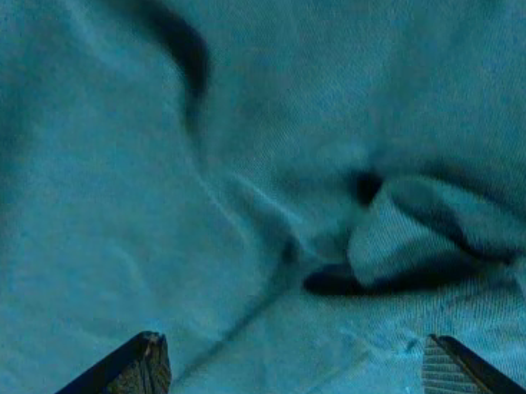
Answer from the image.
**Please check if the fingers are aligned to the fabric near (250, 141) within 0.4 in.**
No.

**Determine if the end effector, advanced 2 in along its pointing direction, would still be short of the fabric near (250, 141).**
Yes.

